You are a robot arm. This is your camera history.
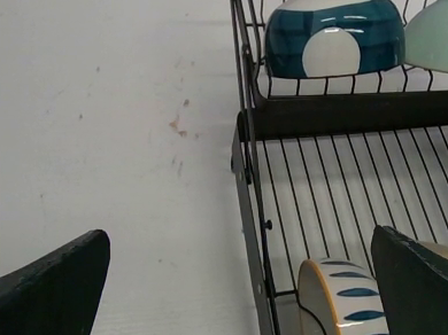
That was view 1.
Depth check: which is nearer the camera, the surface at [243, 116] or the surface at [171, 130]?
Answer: The surface at [243, 116]
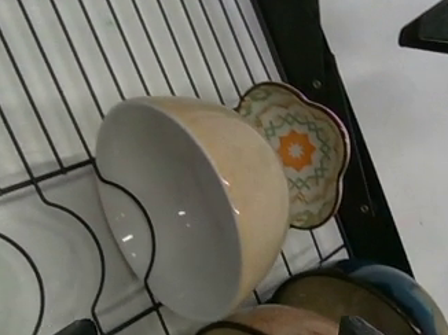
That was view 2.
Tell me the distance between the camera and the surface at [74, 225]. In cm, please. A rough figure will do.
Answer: 31 cm
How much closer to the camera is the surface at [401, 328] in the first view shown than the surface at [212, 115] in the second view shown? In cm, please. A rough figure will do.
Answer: 13 cm
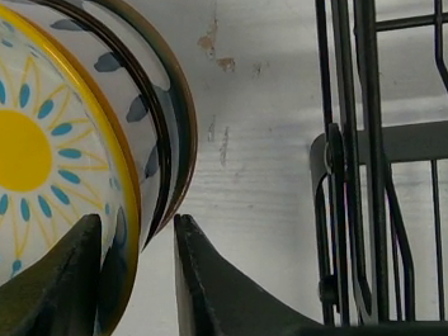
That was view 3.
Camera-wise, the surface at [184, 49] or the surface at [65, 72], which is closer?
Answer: The surface at [65, 72]
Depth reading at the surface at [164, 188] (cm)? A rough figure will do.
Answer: 16 cm
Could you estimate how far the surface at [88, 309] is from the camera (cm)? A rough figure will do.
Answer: 11 cm
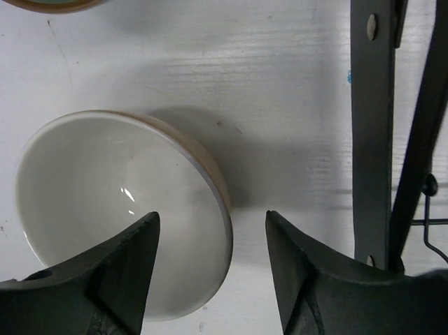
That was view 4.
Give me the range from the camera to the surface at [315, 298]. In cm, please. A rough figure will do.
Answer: 7 cm
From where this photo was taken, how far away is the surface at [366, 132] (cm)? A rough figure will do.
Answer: 11 cm
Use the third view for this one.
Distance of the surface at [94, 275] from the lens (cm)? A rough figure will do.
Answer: 12 cm
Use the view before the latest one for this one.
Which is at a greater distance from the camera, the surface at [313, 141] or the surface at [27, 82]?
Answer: The surface at [313, 141]
